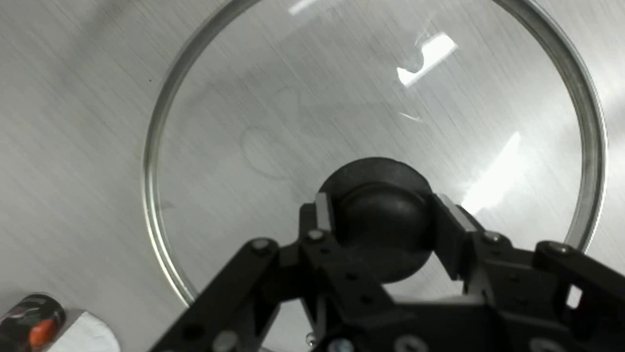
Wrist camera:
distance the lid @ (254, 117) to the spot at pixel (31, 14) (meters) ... 0.171
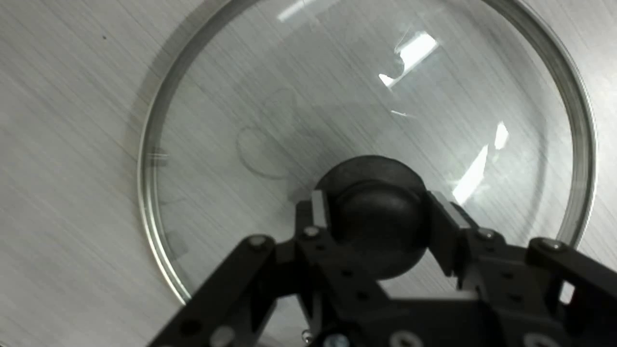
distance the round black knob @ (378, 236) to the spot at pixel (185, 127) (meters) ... 0.124
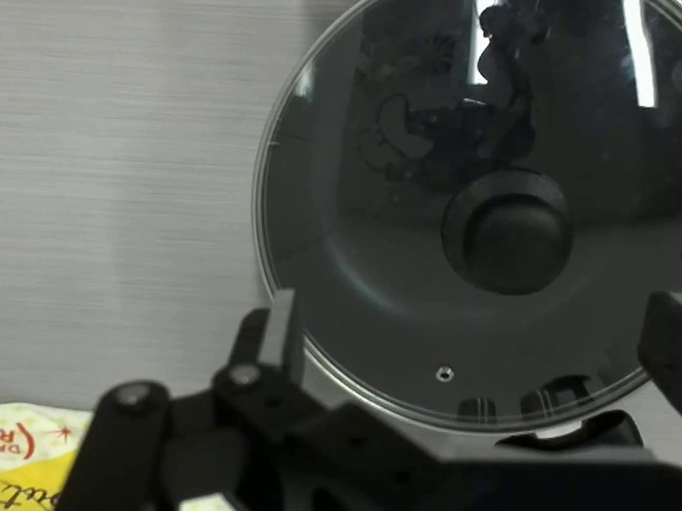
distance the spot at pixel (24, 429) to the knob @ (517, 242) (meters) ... 0.447
